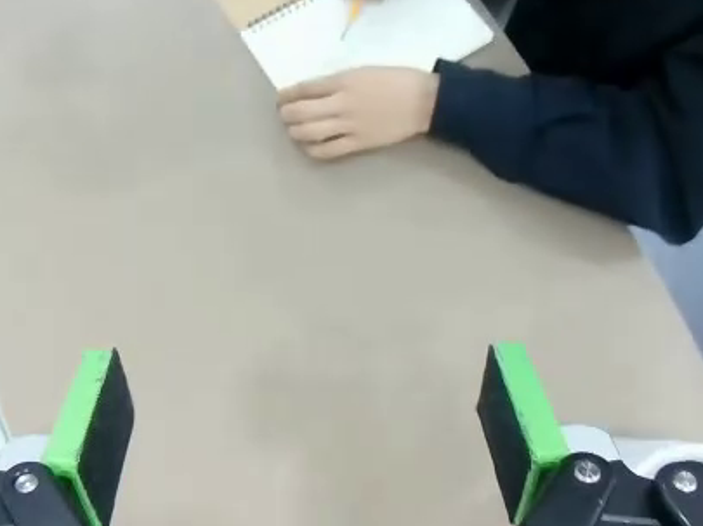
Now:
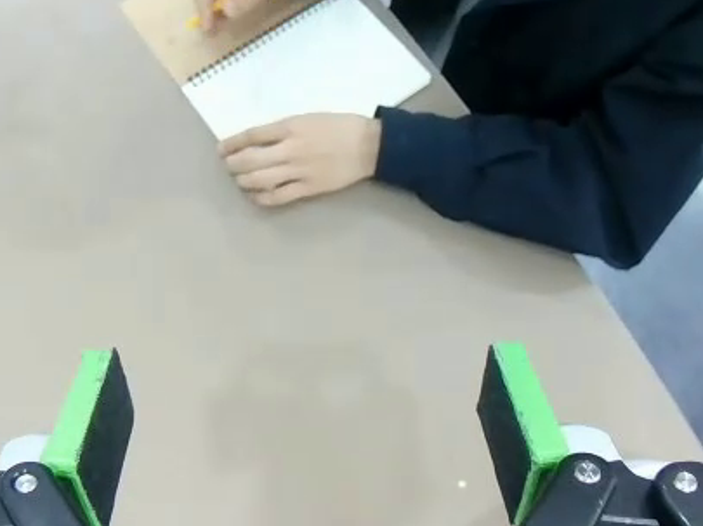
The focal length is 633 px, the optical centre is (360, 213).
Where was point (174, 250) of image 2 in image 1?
[223, 194]
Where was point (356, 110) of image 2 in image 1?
[415, 64]
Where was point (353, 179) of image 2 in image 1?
[406, 135]
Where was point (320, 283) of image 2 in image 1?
[368, 236]
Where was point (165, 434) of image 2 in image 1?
[200, 378]
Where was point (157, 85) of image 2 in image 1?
[215, 31]
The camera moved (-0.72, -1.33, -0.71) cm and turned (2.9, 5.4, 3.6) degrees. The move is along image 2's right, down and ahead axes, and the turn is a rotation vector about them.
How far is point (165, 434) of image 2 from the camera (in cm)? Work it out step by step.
In image 1: (200, 378)
Lens distortion: too large to triangulate
Depth by eye ≈ 49.9 cm
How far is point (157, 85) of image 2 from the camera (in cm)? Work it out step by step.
In image 1: (215, 31)
Lens distortion: too large to triangulate
Depth by eye ≈ 60.5 cm
